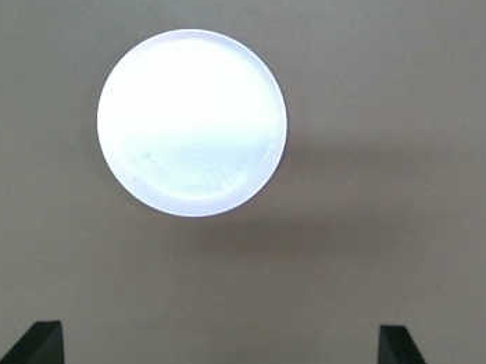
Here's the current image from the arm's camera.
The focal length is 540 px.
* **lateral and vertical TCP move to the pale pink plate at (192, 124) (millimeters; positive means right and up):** (-55, 34)
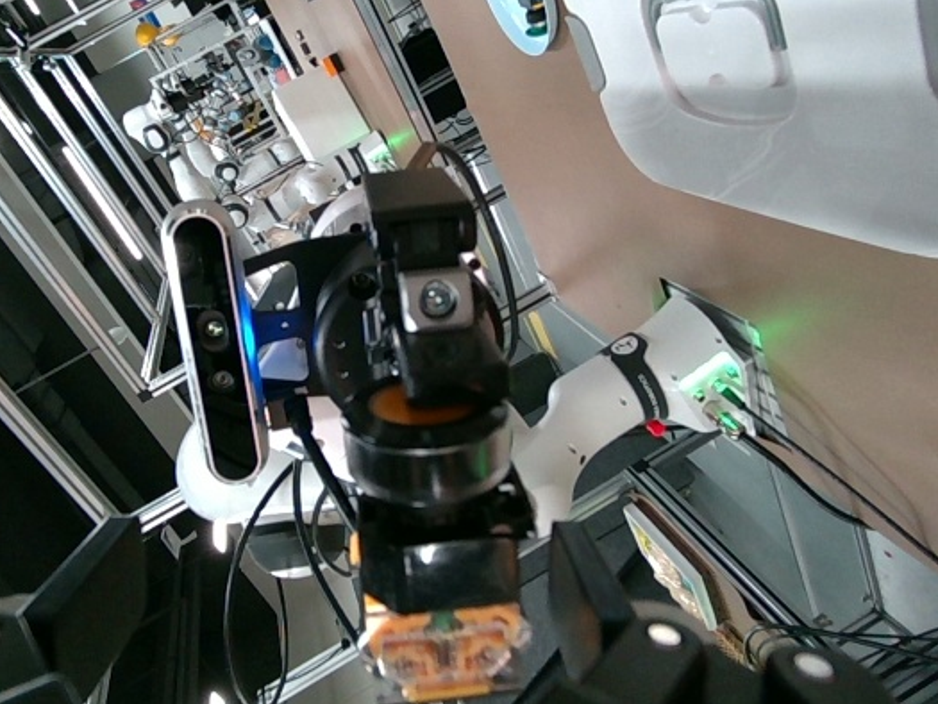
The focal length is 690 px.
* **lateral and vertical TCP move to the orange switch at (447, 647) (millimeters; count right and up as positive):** (25, -47)
